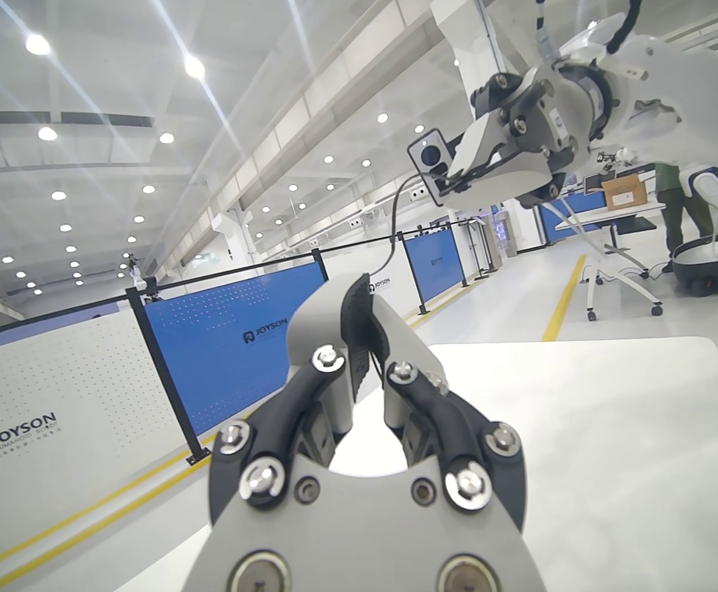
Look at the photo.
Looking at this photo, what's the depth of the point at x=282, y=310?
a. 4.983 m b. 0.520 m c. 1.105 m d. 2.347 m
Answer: d
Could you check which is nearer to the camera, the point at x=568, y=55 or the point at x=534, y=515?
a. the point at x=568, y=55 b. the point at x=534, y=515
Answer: a
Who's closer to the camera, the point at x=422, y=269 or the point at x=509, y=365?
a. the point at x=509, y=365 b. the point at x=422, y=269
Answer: a
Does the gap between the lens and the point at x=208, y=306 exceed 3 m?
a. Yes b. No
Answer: b
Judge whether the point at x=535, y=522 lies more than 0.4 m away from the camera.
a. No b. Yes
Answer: a
